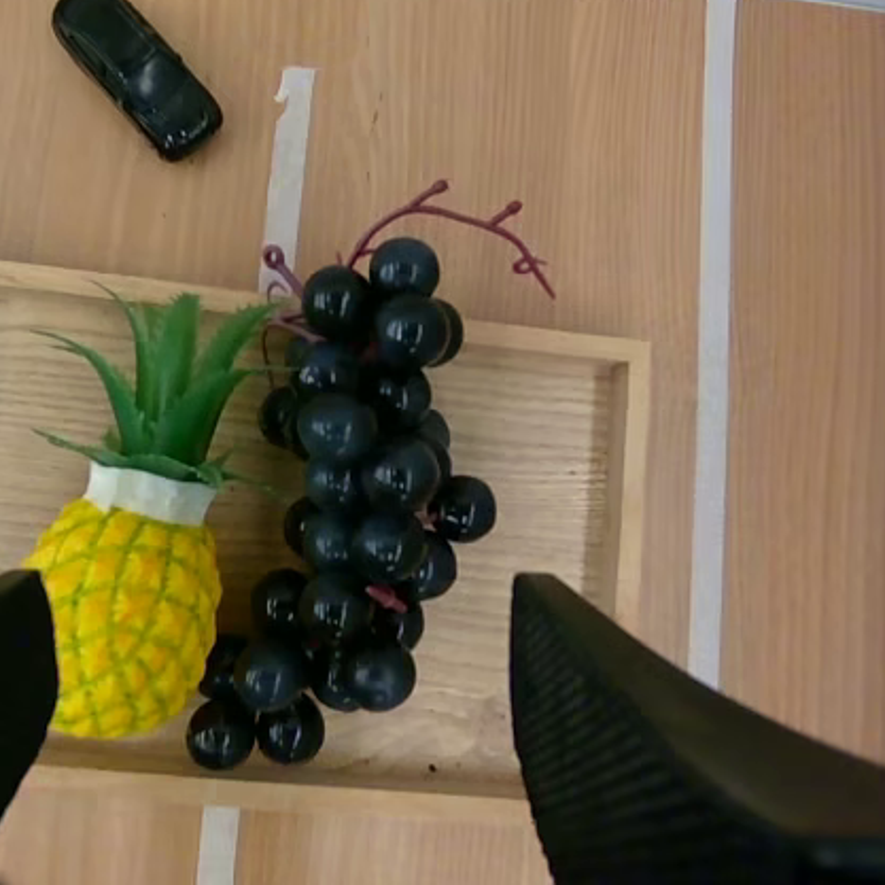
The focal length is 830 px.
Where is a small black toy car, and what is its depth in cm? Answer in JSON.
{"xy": [102, 30], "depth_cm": 27.9}
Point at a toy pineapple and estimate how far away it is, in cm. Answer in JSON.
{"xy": [126, 561], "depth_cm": 21.8}
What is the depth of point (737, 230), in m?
0.315
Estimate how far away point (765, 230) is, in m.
0.316
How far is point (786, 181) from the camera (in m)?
0.320
